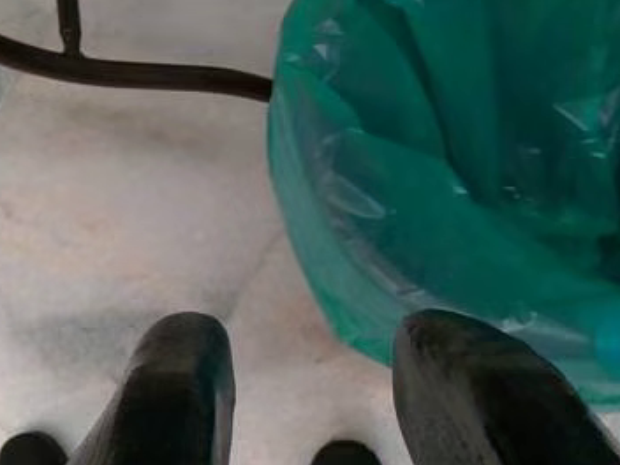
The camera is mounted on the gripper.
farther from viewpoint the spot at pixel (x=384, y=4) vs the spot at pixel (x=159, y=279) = The spot at pixel (x=159, y=279)
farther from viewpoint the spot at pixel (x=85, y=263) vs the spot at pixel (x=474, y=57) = The spot at pixel (x=85, y=263)
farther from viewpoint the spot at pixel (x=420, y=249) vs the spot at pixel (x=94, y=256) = The spot at pixel (x=94, y=256)
